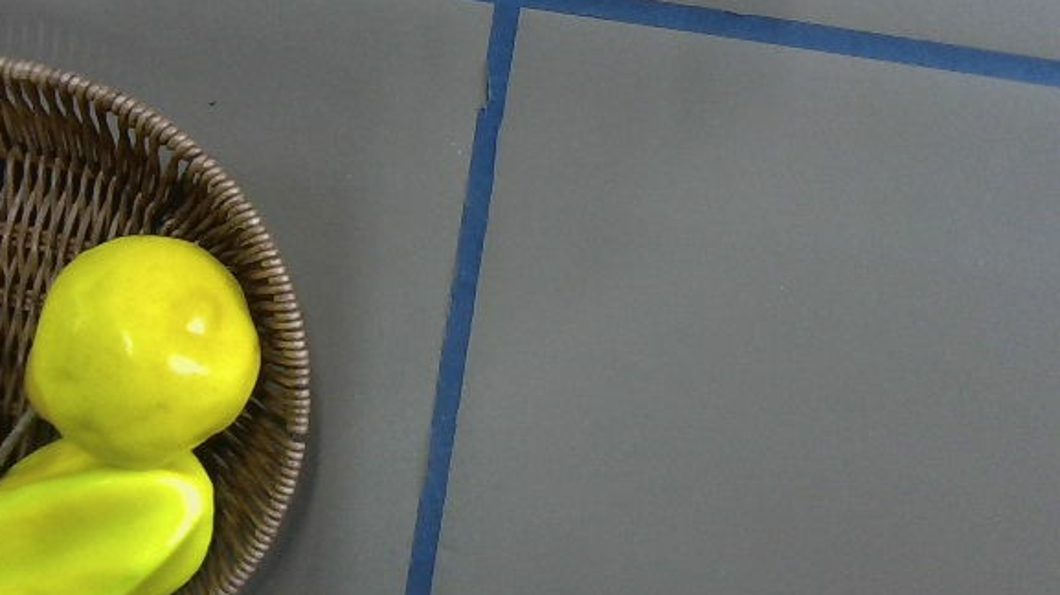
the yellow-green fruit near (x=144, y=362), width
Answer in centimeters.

7 cm or so.

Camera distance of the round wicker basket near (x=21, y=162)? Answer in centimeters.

Approximately 33 cm.

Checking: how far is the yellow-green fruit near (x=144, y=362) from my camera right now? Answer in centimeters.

Depth: 26 cm.

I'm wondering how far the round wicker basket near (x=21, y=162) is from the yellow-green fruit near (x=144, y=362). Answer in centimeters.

Best guess: 12 cm.

